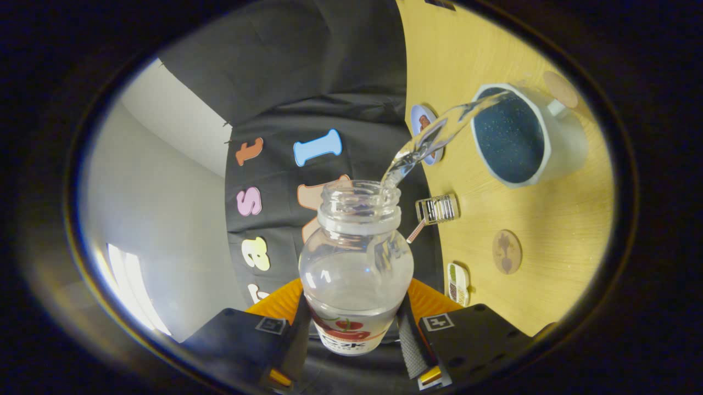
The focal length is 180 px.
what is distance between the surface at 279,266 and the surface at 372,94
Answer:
About 123.4 centimeters
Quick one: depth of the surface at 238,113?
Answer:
About 95.4 centimeters
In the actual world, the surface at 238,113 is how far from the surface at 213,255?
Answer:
About 202.3 centimeters
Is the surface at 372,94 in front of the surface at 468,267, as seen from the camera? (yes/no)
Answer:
No
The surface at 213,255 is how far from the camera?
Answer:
About 174.5 centimeters
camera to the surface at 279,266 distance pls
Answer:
About 89.2 centimeters
